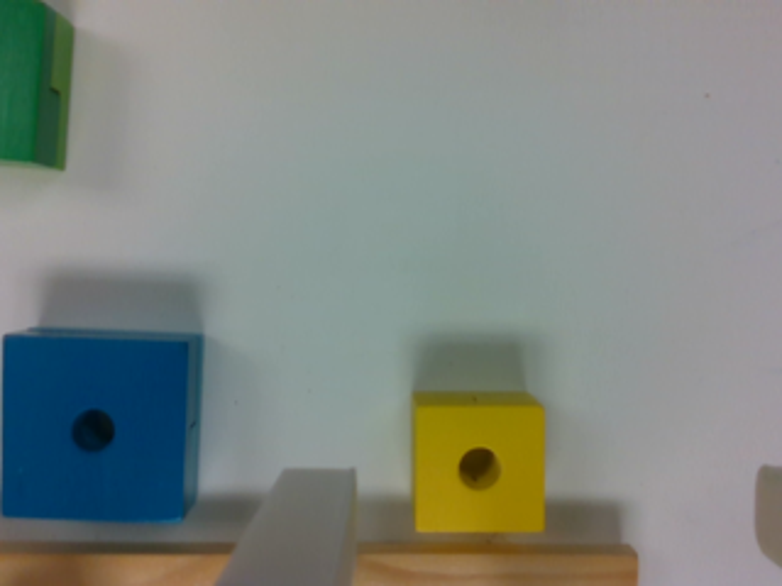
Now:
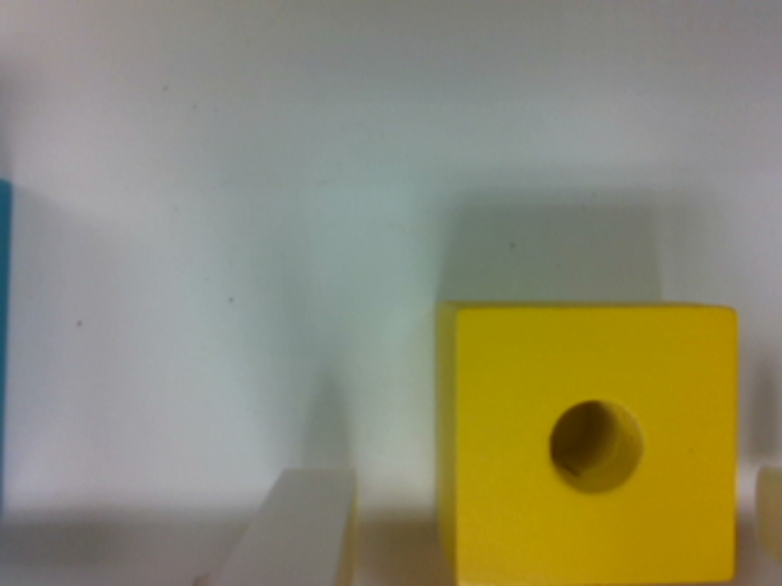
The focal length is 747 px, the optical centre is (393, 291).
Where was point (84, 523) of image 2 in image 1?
[238, 500]
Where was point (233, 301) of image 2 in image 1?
[311, 391]
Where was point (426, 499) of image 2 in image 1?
[406, 491]
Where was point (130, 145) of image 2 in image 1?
[261, 314]
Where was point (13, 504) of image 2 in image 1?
[203, 490]
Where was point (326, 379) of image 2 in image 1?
[356, 430]
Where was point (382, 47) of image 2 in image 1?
[386, 265]
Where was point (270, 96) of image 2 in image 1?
[330, 290]
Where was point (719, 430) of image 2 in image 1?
[536, 462]
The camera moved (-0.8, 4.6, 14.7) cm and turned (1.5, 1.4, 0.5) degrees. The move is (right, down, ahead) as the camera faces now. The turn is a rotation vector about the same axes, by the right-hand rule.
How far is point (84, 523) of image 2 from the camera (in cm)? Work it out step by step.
Match in image 1: (238, 500)
Lens distortion: small
Corrected for the turn = (238, 500) rotated by (-1.5, -1.4, -0.5) degrees = (220, 524)
Disparity in x = 220 - 84 = 136 px
Pixels from centre = 220 - 393 = -173 px
Depth = (focal length × move right - pixels from centre × move ahead) / disparity = (747 × (-0.8) - (-173) × 14.7) / 136 = (-597.6 - (-2543.1)) / 136 = 1945.5 / 136 = 14.3 cm
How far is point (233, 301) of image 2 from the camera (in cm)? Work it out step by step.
Match in image 1: (311, 391)
Lens distortion: small
Corrected for the turn = (311, 391) rotated by (-1.5, -1.4, -0.5) degrees = (293, 412)
Disparity in y = 412 - 301 = 111 px
Pixels from centre = 412 - 291 = 121 px
Depth = (focal length × move down - pixels from centre × move ahead) / disparity = (747 × 4.6 - 121 × 14.7) / 111 = (3436.2 - 1778.7) / 111 = 1657.5 / 111 = 14.9 cm
